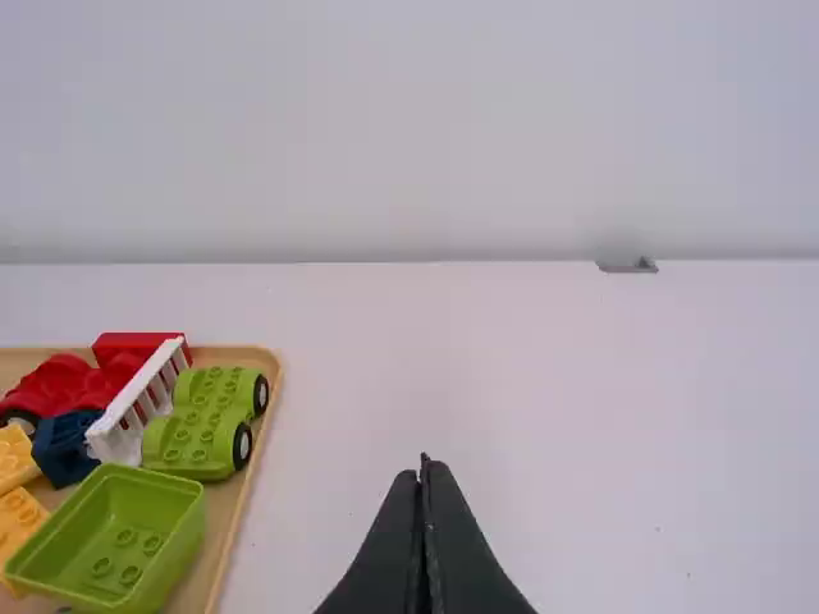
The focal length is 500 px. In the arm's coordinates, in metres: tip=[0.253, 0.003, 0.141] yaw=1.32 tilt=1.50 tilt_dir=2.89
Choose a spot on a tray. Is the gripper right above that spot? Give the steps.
Tray: pixel (197, 591)
Spot straight below the gripper: below the image
Error right in the image ≈ -0.117 m
Error up in the image ≈ 0.085 m
Image right, in the arm's axes = (cos(yaw), sin(yaw)) = (cos(1.32), sin(1.32)) = (0.248, 0.969)
Image up, in the arm's axes = (-sin(yaw), cos(yaw)) = (-0.969, 0.248)
Move = error right × image right + error up × image up = -0.117 × (0.248, 0.969) + 0.085 × (-0.969, 0.248) = (-0.111, -0.092) m
Goal = tip + move = (0.253, 0.003) + (-0.111, -0.092) = (0.142, -0.089) m
Distance to move = √((-0.111)² + (-0.092)²) = 0.144 m
Lined up (within 0.02 m)? 0.144 ≥ 0.02, so no
